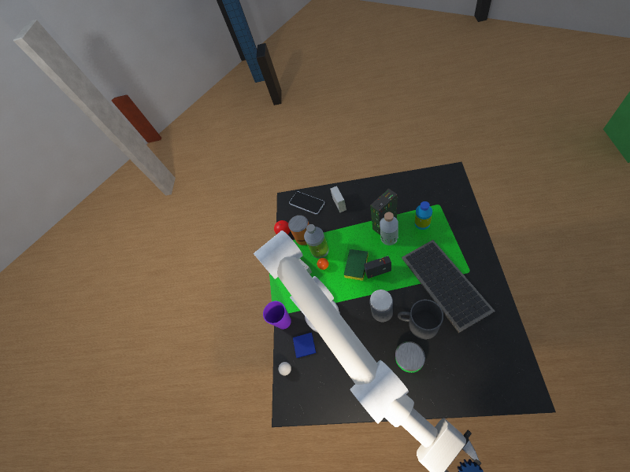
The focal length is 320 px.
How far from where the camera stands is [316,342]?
1.066 meters

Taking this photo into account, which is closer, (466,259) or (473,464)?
(473,464)

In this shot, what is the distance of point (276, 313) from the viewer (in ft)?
3.650

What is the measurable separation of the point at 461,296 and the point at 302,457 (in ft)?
3.756

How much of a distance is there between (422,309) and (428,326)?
0.180ft

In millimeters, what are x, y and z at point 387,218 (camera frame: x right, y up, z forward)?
(239, 59, 1073)

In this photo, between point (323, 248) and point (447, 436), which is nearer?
point (447, 436)

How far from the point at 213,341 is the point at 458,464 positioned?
1.389 m

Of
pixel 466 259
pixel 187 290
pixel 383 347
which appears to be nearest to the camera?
pixel 383 347

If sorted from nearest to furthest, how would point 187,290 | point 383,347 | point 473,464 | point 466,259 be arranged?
point 473,464 < point 383,347 < point 466,259 < point 187,290

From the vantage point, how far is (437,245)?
1134mm

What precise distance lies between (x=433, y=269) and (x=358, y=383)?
20.66 inches

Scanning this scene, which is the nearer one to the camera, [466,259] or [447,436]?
[447,436]

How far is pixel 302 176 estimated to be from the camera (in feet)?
8.044

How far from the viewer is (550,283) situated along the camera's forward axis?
67.36 inches

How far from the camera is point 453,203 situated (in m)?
1.222

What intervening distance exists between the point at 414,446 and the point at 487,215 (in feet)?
4.410

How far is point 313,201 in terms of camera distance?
4.435 ft

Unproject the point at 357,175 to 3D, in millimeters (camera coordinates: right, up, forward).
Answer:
(306, 444, 2351)

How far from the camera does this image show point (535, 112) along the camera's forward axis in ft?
7.560

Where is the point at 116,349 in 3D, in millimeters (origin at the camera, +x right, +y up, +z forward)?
(-1256, -719, 2043)

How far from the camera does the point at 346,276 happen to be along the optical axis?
3.750 ft

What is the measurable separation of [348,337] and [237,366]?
1.305m
